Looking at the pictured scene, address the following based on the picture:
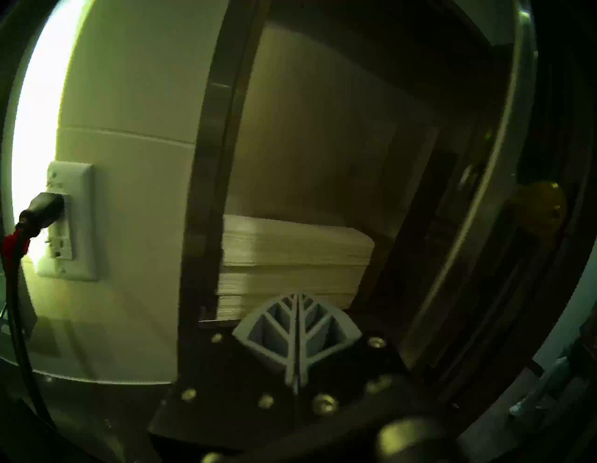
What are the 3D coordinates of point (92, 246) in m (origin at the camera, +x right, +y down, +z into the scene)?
(-0.197, 0.014, 0.189)

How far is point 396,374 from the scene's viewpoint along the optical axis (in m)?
0.064

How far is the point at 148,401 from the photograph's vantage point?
263 millimetres

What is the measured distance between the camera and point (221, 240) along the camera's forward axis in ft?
0.841

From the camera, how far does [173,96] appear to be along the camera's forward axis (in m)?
0.172

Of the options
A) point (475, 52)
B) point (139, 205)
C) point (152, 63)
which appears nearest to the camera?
point (152, 63)

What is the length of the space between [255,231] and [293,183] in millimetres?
107

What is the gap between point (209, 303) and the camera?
27.5 centimetres

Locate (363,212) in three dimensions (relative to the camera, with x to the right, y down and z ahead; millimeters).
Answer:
(121, -37, 414)

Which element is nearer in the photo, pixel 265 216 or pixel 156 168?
pixel 156 168

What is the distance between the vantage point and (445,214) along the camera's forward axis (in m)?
0.401

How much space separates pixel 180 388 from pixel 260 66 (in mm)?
325

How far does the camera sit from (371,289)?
16.27 inches

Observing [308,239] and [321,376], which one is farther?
[308,239]

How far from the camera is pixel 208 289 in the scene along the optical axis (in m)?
0.264

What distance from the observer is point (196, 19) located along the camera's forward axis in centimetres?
15.1

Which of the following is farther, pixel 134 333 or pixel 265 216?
pixel 265 216

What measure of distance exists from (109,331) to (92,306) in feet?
0.135

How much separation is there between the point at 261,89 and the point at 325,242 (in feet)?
0.730

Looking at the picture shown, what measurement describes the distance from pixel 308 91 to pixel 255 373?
332 mm

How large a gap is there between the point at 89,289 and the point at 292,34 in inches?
15.13

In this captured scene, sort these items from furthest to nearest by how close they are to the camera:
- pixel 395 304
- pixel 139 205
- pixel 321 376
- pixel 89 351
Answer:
1. pixel 395 304
2. pixel 89 351
3. pixel 139 205
4. pixel 321 376

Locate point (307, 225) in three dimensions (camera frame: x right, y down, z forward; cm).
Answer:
(1.6, -1.0, 35.3)
